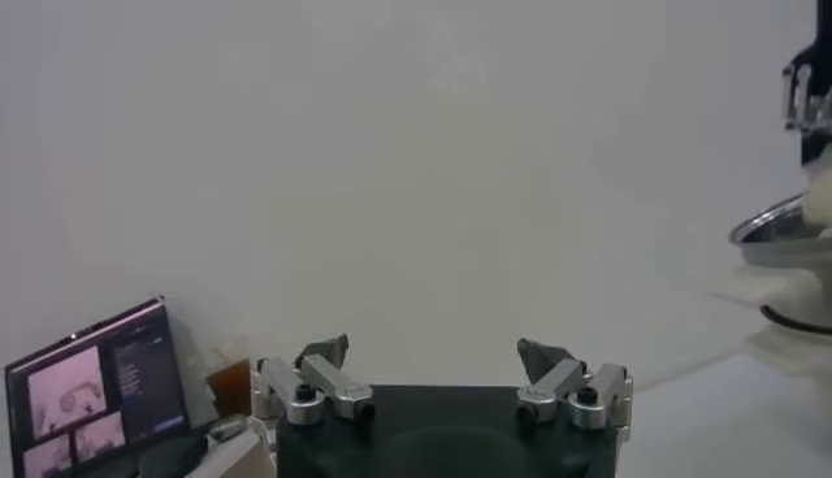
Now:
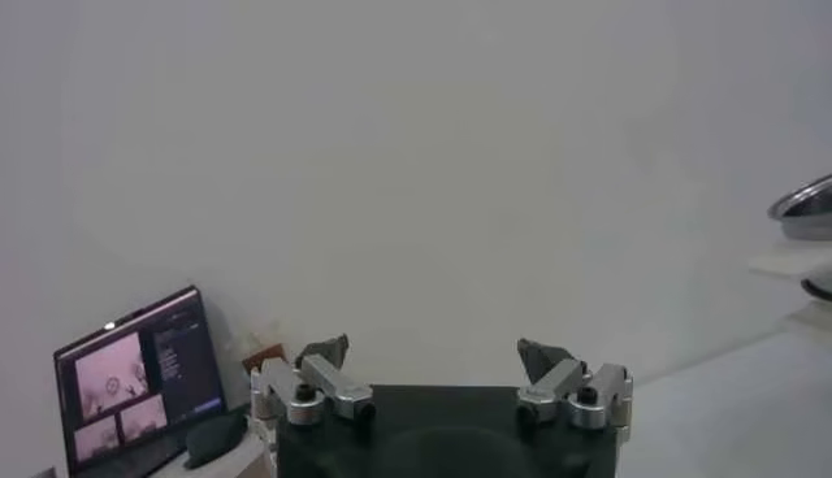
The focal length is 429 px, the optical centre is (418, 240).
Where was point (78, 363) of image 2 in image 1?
[31, 378]
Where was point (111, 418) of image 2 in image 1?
[64, 437]
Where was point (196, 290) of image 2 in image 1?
[161, 302]
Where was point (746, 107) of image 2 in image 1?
[712, 130]
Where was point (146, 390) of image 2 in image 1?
[104, 407]
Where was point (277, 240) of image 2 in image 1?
[247, 253]
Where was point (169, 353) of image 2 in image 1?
[130, 369]
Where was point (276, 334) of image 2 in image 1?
[243, 349]
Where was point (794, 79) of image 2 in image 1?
[756, 105]
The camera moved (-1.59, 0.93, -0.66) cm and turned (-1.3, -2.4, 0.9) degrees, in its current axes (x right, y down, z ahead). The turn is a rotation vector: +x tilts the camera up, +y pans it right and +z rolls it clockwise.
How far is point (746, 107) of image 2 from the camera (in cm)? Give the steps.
Same point in image 1: (712, 130)
Lens distortion: small
With the camera's turn undone = (712, 130) rotated by (1.3, 2.4, -0.9) degrees = (739, 111)
Disparity in x = 739 - 746 = -7 px, too small to triangulate
Depth by eye ≈ 62.1 cm
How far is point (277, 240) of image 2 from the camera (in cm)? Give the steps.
Same point in image 1: (247, 253)
Lens distortion: small
With the camera's turn undone = (247, 253) rotated by (1.3, 2.4, -0.9) degrees = (268, 246)
Disparity in x = 268 - 277 = -9 px, too small to triangulate
Depth by eye ≈ 77.6 cm
